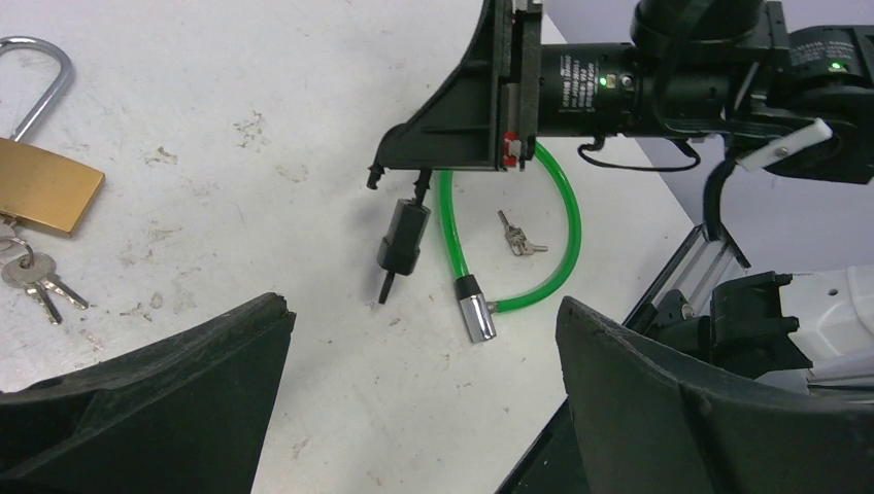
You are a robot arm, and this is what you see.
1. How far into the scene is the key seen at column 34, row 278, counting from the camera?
0.253m.
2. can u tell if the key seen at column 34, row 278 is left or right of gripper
Left.
